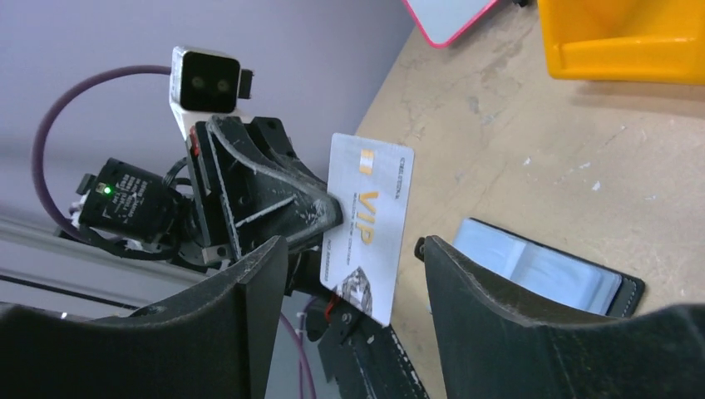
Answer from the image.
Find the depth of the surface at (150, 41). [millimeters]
~576 millimeters
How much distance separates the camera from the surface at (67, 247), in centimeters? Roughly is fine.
~80 centimeters
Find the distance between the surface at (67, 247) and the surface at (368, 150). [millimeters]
~920 millimeters
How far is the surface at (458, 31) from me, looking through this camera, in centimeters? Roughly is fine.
~47 centimeters
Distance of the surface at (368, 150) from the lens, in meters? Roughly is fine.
~0.17 meters
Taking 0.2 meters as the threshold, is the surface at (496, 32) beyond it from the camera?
yes
